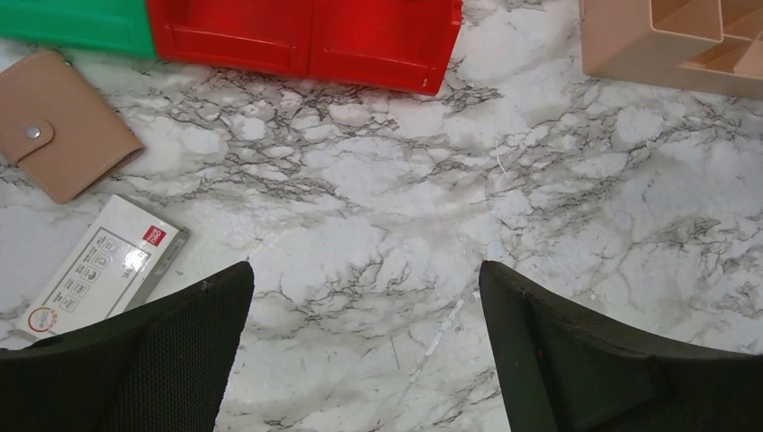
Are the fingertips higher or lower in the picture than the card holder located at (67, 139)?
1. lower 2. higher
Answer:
1
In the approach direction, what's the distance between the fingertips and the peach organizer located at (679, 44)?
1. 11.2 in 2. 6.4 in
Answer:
1
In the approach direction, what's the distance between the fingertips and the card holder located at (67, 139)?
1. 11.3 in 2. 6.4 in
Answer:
2
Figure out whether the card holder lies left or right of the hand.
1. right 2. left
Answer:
2
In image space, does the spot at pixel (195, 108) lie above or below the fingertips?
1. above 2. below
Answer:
1
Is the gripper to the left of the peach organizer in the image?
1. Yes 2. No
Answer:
1
